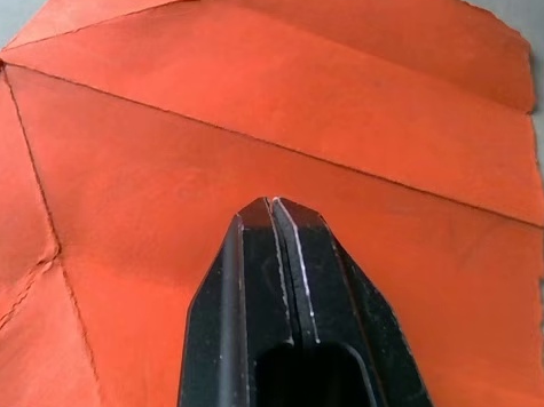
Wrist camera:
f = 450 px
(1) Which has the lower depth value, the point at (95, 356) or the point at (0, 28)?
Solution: the point at (95, 356)
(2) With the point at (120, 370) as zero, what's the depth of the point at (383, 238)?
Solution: 2.3 cm
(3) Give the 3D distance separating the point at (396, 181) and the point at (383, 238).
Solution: 1.6 cm
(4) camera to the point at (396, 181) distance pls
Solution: 11.1 cm
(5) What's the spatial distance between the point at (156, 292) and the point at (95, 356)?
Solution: 1.6 cm
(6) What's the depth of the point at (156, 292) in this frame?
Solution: 9.0 cm
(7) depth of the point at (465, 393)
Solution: 9.0 cm
